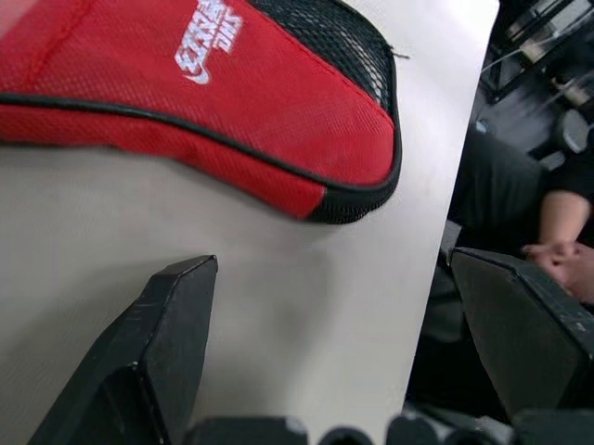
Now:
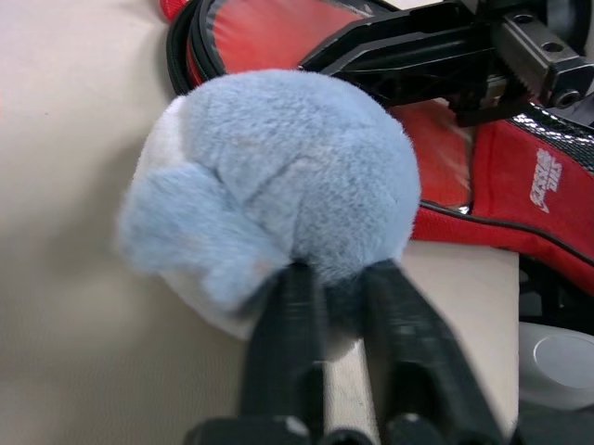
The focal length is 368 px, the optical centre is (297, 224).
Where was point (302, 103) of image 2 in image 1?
out of view
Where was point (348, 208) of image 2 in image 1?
out of view
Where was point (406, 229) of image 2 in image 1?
out of view
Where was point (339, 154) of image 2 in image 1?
out of view
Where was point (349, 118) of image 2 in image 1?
out of view
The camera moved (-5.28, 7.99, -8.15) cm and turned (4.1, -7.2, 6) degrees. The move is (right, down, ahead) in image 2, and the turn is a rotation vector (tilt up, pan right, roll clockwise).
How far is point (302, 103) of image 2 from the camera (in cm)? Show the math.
Match in image 1: out of view, so can't triangulate
Depth ~ 8.5 cm
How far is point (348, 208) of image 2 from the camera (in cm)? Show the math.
Match in image 1: out of view, so can't triangulate
Depth ~ 8.1 cm
